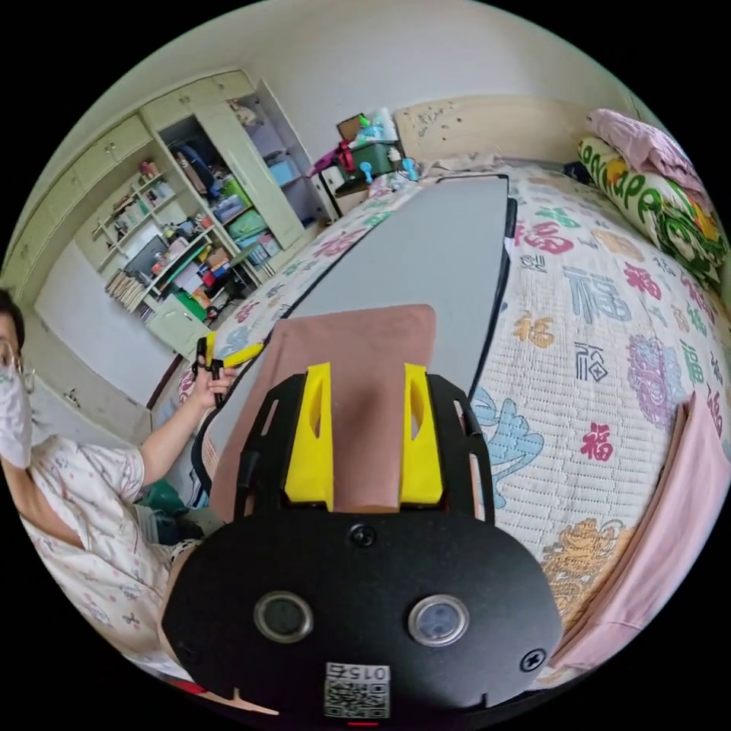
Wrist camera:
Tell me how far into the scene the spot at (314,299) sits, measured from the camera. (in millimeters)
558 mm
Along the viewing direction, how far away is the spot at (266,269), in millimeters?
2239 mm
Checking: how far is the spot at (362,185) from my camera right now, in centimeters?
147.8 cm
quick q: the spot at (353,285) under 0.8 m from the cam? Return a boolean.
true
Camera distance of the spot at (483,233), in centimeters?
45.3 cm
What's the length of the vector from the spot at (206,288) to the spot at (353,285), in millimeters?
2610 mm
